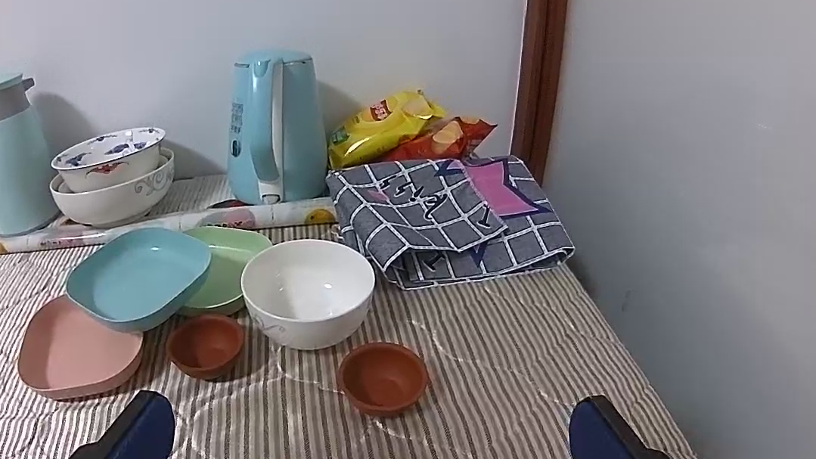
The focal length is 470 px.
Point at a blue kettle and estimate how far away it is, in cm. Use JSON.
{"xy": [277, 128], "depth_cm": 55.8}
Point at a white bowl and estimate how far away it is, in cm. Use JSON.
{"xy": [306, 292], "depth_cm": 46.2}
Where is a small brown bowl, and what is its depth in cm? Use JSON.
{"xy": [382, 377], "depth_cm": 39.2}
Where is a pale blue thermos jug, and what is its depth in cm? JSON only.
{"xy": [12, 149], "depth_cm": 51.5}
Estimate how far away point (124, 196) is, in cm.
53.8
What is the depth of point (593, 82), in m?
0.606
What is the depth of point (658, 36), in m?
0.444
